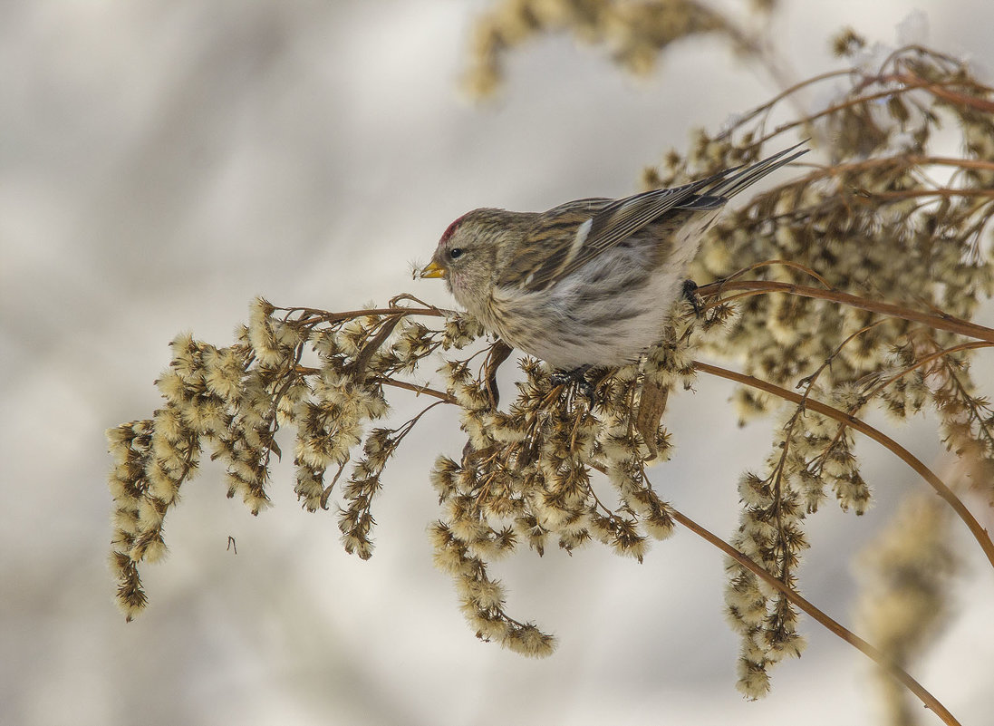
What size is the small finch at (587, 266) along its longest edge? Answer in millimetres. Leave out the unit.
125
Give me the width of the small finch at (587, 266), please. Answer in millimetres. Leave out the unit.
56
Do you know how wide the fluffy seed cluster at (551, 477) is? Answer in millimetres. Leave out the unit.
74
